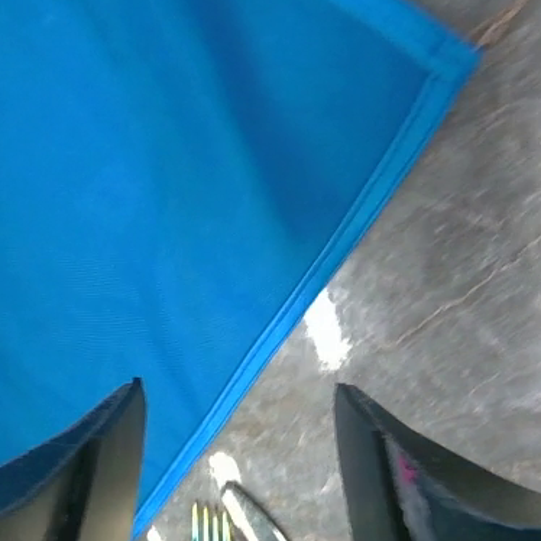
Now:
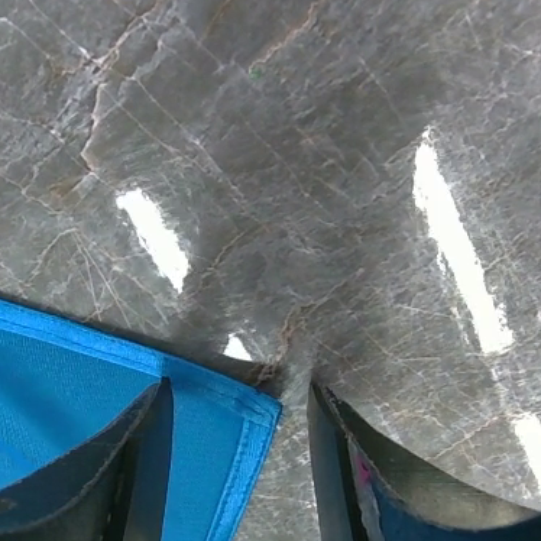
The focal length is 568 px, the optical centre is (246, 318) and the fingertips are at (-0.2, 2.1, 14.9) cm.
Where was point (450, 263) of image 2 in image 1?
out of view
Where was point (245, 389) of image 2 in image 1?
[454, 38]
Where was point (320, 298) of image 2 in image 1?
out of view
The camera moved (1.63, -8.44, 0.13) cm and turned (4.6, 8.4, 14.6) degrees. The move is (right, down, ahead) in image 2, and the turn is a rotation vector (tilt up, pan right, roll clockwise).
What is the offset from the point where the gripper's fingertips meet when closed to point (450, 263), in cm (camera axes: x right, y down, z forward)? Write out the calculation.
In image 1: out of view, so can't triangulate
Depth ≈ 13.0 cm
Right of the camera = (x - centre x) × depth / focal length = (450 - 246) × 13.0 / 568 = 4.7 cm
Down from the camera = (y - centre y) × depth / focal length = (263 - 318) × 13.0 / 568 = -1.3 cm
Offset = (right, down, depth) - fingertips = (4.7, -1.3, 13.0) - (-0.2, 2.1, 14.9) = (4.9, -3.4, -1.9) cm
If I closed now, would that point be between the fingertips? no
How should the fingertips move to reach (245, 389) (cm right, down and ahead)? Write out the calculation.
In image 1: (454, 38)
Lens distortion: small
With the camera's turn undone = (454, 38) rotated by (-4.6, -8.4, -14.6) degrees = (294, 70)
Disparity in y = 70 - 389 = -319 px
Pixels from centre = 70 - 318 = -248 px
Depth = (focal length × move down - pixels from centre × move ahead) / disparity = (568 × (-8.44) - (-248) × 0.13) / (-319) = (-4793.92 - (-32.24)) / (-319) = -4761.68 / (-319) = 14.9 cm
Right of the camera = (x - centre x) × depth / focal length = (245 - 246) × 14.9 / 568 = 0.0 cm
Down from the camera = (y - centre y) × depth / focal length = (389 - 318) × 14.9 / 568 = 1.9 cm
Offset = (right, down, depth) - fingertips = (0.0, 1.9, 14.9) - (-0.2, 2.1, 14.9) = (0.2, -0.2, 0.0) cm
If I closed now, would that point be between the fingertips? yes
